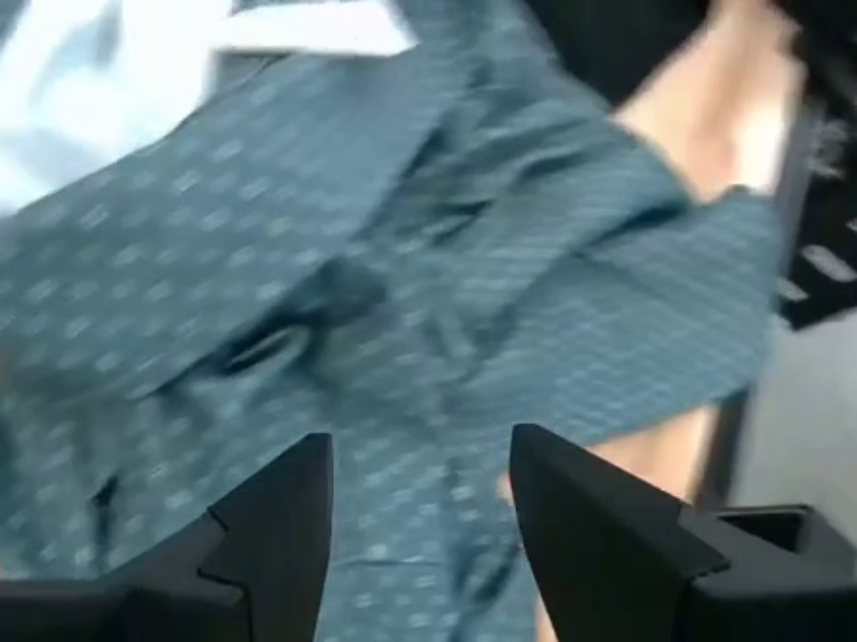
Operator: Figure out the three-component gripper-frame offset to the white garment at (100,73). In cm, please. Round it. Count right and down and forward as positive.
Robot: -8, -7, 9
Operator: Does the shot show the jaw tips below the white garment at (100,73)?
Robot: yes
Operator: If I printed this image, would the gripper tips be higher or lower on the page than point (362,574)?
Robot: higher
